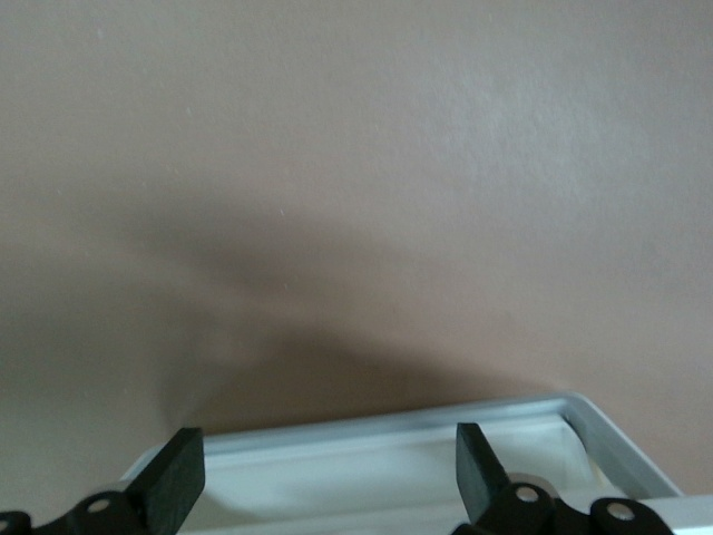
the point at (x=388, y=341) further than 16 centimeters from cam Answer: yes
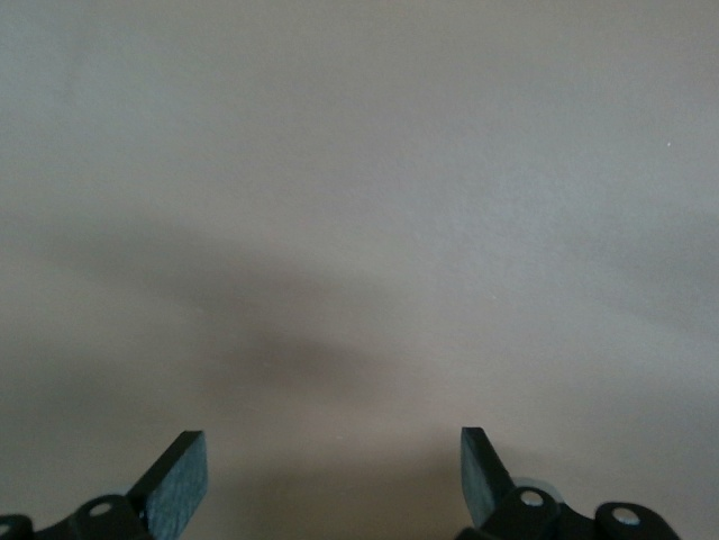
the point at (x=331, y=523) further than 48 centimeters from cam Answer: no
